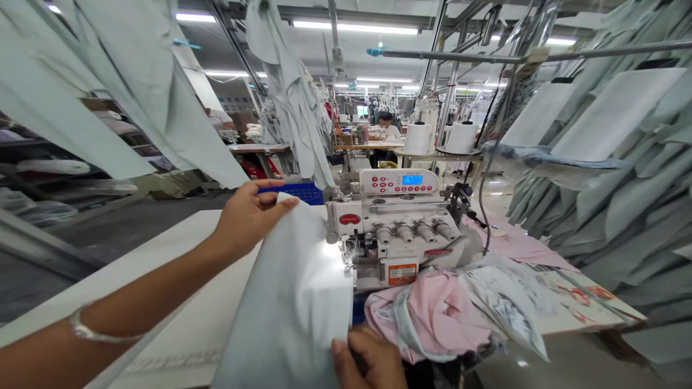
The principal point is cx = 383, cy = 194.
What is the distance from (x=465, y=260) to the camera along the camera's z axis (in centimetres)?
38.3

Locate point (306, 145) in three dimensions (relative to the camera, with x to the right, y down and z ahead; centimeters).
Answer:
(-39.6, -33.7, 89.0)

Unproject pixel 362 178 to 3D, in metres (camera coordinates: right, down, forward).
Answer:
(-0.038, -0.041, 0.325)

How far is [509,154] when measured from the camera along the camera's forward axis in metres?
0.400

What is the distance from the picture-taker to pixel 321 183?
1059mm

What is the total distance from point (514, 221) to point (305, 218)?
0.972 meters

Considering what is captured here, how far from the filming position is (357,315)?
0.339m

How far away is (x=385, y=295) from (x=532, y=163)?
0.432 meters

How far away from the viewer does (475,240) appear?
367 millimetres

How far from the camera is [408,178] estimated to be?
0.338m

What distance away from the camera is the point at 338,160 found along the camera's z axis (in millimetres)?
2249

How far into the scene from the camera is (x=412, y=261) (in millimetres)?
310

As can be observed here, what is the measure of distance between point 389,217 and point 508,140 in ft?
1.349

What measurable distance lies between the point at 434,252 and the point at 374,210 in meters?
0.161

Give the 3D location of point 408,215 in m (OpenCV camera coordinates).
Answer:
(0.044, 0.047, 0.297)

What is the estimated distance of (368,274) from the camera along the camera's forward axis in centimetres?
32.2

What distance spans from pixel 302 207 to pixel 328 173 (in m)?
0.806
